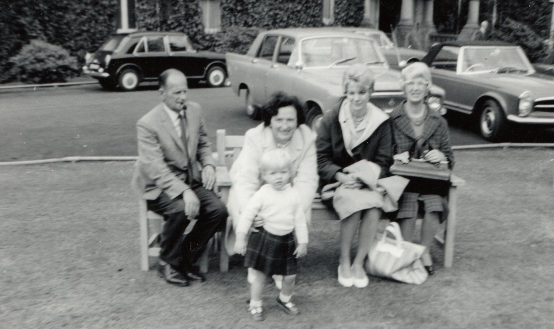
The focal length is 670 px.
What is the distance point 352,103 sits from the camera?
4762 mm

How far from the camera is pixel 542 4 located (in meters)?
24.7

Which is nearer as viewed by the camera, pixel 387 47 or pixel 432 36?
pixel 387 47

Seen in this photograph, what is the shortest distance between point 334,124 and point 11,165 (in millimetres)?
4950

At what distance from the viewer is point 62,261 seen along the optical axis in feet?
16.6

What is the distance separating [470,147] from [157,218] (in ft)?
19.4

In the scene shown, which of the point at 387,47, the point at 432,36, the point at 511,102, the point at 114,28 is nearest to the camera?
the point at 511,102

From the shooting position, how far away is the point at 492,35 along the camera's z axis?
24422mm

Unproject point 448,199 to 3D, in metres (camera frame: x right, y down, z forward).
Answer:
(1.29, 0.26, 5.04)

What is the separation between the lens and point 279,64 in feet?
35.3

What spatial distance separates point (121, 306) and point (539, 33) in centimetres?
2368

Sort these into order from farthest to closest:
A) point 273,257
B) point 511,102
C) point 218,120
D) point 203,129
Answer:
point 218,120 > point 511,102 > point 203,129 > point 273,257

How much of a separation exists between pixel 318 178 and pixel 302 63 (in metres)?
5.65

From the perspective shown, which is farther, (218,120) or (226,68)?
(226,68)

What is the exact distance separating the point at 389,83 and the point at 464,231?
377cm

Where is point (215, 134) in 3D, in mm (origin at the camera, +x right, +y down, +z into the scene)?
(-1007, -489, 11031)

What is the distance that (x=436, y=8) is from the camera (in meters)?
28.6

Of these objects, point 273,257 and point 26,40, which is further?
point 26,40

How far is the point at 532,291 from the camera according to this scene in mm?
4562

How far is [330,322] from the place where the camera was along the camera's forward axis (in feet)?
13.4

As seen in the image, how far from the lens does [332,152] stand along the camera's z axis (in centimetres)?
495

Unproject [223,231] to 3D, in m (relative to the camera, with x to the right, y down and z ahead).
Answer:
(-0.38, 0.48, 4.77)

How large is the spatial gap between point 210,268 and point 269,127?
3.83ft
